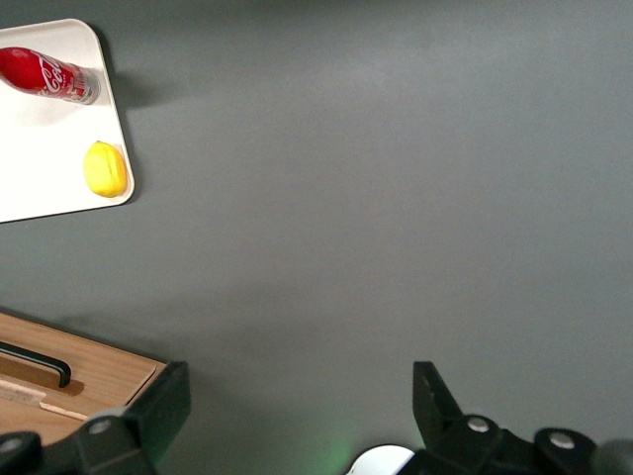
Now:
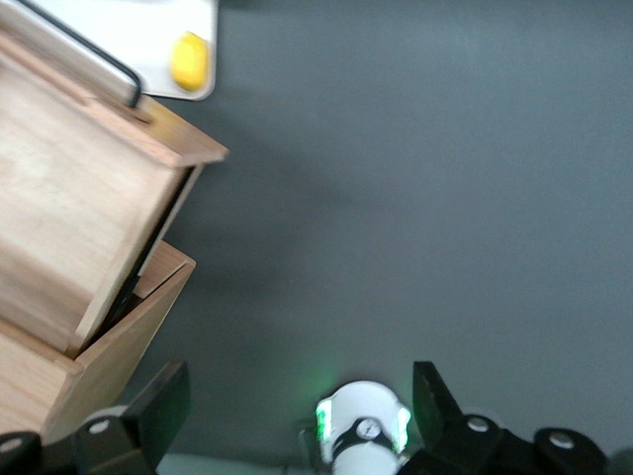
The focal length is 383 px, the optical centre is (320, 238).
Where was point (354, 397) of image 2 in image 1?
[372, 467]
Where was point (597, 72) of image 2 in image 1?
[512, 68]
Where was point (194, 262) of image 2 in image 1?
[165, 366]
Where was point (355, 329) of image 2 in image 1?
[353, 391]
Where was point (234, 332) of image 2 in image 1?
[227, 428]
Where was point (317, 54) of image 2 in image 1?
[229, 127]
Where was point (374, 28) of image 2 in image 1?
[277, 87]
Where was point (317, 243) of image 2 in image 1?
[286, 313]
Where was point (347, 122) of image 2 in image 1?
[279, 183]
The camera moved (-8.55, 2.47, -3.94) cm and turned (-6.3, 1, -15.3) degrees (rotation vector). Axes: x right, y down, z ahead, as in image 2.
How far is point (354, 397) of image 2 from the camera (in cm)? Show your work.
Match in image 1: (372, 467)
Lens distortion: small
With the camera's turn undone = (372, 467) rotated by (6.3, -1, 15.3) degrees = (309, 418)
Parallax in x = 309 - 354 = -45 px
Pixels from centre = 309 - 320 = -11 px
Depth = (focal length * move right - pixels from centre * move ahead) / parallax = (383 * (-8.55) - (-11) * (-3.94)) / (-45) = (-3274.65 - 43.34) / (-45) = -3317.99 / (-45) = 73.7 cm
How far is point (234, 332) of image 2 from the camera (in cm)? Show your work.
Match in image 1: (227, 428)
Lens distortion: small
With the camera's turn undone = (227, 428) rotated by (6.3, -1, 15.3) degrees = (184, 349)
Parallax in x = 184 - 234 = -50 px
Pixels from centre = 184 - 320 = -136 px
Depth = (focal length * move right - pixels from centre * move ahead) / parallax = (383 * (-8.55) - (-136) * (-3.94)) / (-50) = (-3274.65 - 535.84) / (-50) = -3810.49 / (-50) = 76.2 cm
